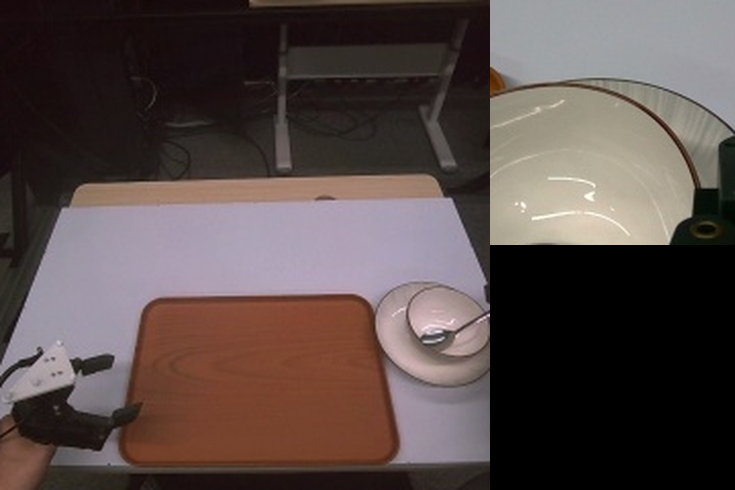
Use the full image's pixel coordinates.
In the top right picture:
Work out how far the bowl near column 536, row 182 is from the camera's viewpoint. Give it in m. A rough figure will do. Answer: 0.17 meters
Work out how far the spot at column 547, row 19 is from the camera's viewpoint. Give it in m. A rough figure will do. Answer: 0.30 meters
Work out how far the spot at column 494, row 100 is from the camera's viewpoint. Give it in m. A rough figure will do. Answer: 0.16 meters
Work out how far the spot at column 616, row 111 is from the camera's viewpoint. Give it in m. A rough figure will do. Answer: 0.15 meters
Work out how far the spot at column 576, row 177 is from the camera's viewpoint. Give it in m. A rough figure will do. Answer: 0.17 meters
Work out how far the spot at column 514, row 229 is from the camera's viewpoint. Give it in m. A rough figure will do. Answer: 0.17 meters
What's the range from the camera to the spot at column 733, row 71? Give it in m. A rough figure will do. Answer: 0.24 meters
